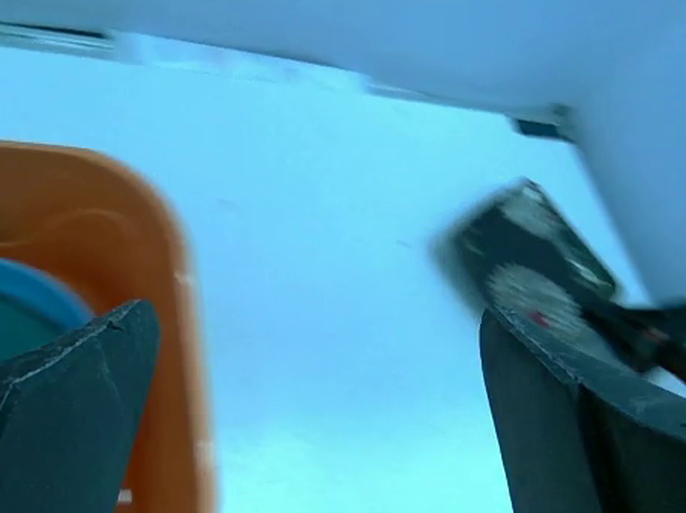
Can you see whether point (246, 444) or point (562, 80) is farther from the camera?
point (562, 80)
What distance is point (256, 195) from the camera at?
around 24.0in
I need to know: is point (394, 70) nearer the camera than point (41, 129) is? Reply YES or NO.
NO
